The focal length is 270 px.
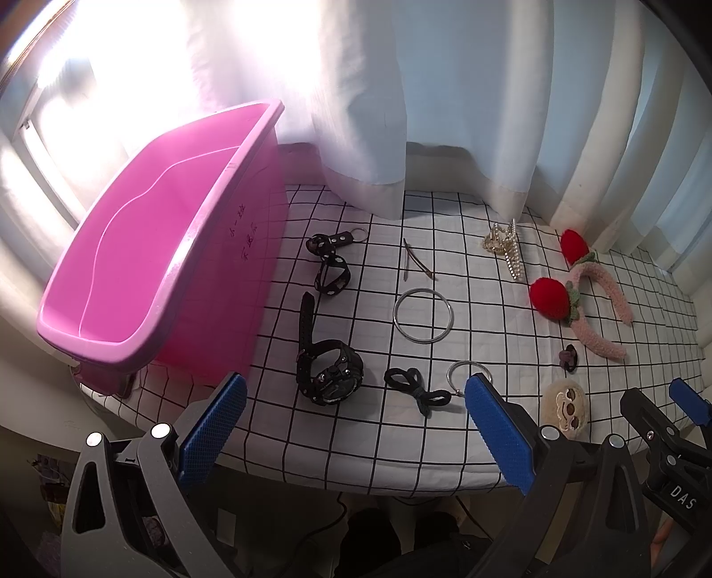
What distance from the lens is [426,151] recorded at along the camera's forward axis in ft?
1.216

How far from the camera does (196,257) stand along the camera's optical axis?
0.492 ft

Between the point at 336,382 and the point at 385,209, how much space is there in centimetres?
25.6

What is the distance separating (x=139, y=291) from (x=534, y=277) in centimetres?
57.8

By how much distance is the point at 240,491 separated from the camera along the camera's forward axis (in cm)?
77.0

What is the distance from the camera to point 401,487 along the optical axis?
229mm

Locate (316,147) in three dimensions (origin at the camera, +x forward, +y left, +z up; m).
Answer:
(0.387, 0.065, 0.241)

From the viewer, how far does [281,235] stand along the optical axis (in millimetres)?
383

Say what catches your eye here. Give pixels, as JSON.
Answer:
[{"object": "black watch", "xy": [327, 367]}, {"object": "black bow tie-band", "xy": [414, 389]}]

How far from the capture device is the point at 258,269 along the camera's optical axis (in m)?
0.296

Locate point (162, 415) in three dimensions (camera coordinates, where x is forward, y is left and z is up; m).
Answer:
(0.265, 0.254, -0.154)

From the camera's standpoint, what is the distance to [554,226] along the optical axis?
37.2cm

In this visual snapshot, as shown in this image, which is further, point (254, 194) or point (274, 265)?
point (274, 265)

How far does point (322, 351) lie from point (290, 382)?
5.4 cm

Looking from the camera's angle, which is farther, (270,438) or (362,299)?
(362,299)

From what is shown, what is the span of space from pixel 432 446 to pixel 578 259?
0.347 metres

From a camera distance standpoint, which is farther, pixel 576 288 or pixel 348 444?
pixel 576 288

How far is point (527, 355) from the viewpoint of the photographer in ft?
0.921
